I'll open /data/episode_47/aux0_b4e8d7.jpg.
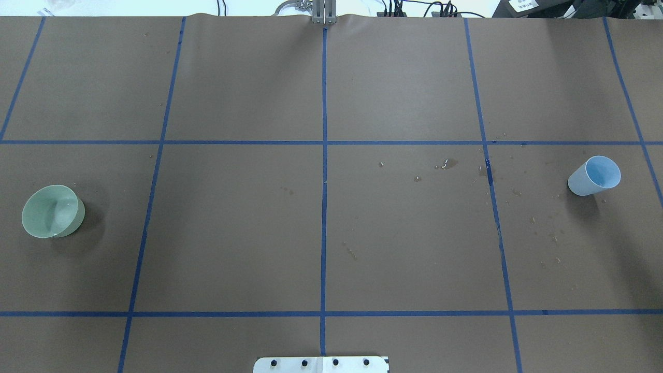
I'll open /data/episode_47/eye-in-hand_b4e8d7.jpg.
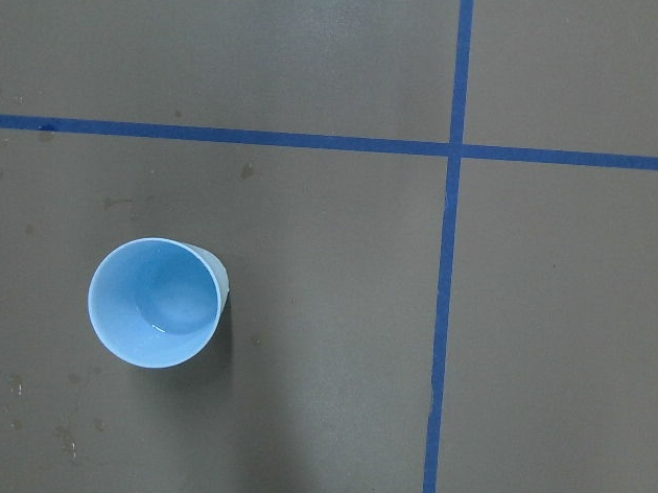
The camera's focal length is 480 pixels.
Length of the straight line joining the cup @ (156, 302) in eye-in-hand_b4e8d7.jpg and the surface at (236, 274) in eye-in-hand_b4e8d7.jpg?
Roughly 6.1 cm
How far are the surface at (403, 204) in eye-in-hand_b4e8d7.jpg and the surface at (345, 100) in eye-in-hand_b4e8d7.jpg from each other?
Roughly 8.8 cm
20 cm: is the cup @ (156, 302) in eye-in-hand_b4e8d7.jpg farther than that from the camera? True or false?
True
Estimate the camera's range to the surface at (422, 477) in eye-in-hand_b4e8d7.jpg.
Roughly 37.4 cm
